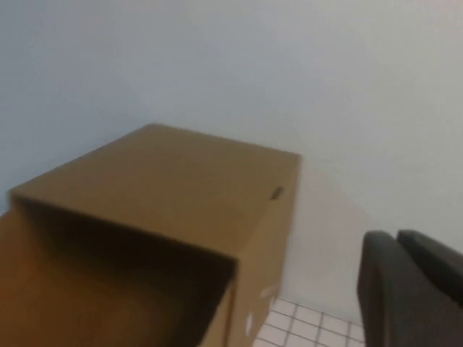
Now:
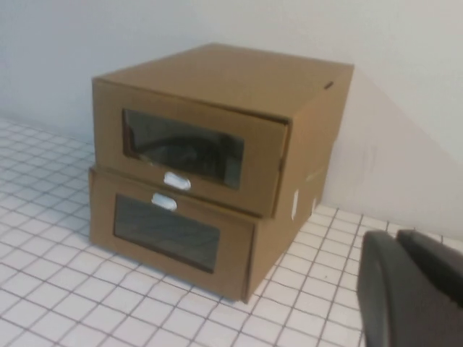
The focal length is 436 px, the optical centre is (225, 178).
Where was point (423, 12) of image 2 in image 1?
[379, 116]
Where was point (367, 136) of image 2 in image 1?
[325, 233]
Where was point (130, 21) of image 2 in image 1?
[76, 103]
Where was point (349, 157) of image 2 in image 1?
[307, 252]
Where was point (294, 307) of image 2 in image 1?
out of view
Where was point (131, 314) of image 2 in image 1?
out of view
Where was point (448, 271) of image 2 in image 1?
on the gripper
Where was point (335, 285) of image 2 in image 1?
out of view
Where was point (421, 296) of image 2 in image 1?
on the gripper
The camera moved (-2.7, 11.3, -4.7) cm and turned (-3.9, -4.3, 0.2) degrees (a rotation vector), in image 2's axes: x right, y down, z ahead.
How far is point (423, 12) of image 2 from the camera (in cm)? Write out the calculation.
In image 1: (379, 116)
Lens distortion: small
Without the rotation = (379, 116) rotated by (3.9, 4.3, -0.2) degrees = (419, 82)
Disparity in y = 82 - 12 = 70 px
Pixels from centre = 82 - 178 = -96 px
Depth = (focal length × move down - pixels from centre × move ahead) / disparity = (436 × 11.3 - (-96) × (-4.7)) / 70 = (4926.8 - 451.2) / 70 = 4475.6 / 70 = 63.9 cm
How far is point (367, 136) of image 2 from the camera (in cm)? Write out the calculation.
In image 1: (325, 233)
Lens distortion: small
Without the rotation = (325, 233) rotated by (3.9, 4.3, -0.2) degrees = (360, 203)
Disparity in y = 203 - 136 = 67 px
Pixels from centre = 203 - 178 = 25 px
Depth = (focal length × move down - pixels from centre × move ahead) / disparity = (436 × 11.3 - 25 × (-4.7)) / 67 = (4926.8 - (-117.5)) / 67 = 5044.3 / 67 = 75.3 cm
